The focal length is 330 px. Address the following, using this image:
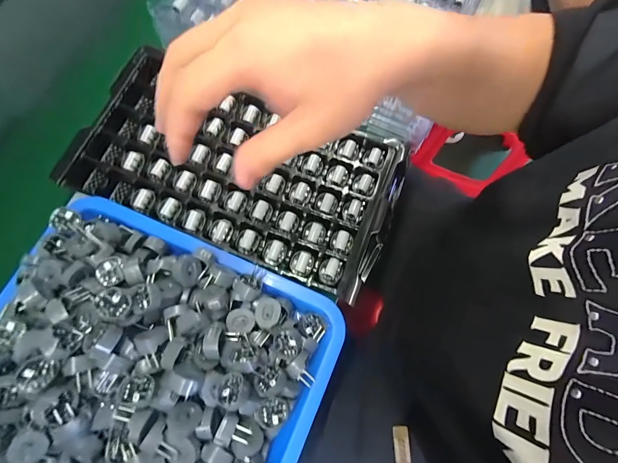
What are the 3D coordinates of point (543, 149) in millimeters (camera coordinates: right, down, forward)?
(236, -83, 320)

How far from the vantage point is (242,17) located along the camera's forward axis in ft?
0.541

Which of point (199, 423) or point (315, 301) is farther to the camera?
point (315, 301)

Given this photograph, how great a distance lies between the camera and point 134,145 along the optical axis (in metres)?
0.395

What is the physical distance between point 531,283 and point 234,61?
0.267 metres

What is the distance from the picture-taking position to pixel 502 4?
676 mm

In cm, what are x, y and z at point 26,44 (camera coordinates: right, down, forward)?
(-91.5, -60.8, 110.0)

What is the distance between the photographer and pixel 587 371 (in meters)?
0.193

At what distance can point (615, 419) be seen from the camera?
0.164 metres

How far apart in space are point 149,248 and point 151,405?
152 millimetres

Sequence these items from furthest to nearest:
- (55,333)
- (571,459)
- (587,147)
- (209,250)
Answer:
(209,250)
(55,333)
(587,147)
(571,459)

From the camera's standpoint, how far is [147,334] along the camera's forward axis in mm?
306

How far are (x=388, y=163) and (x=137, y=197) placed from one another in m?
0.293

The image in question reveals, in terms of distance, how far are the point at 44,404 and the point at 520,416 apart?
0.354 meters

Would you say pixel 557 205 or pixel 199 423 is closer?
pixel 557 205

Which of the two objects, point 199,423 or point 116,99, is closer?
point 199,423

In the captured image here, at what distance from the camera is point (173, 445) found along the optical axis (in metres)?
0.283

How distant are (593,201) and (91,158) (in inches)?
18.88

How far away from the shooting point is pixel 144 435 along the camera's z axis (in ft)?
0.916

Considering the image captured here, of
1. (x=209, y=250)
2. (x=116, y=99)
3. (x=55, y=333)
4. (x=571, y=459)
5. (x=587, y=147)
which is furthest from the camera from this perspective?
(x=116, y=99)

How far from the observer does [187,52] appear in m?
0.182

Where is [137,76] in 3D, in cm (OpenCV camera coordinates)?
(-20.7, -18.8, 40.7)

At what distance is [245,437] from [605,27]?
44.6cm
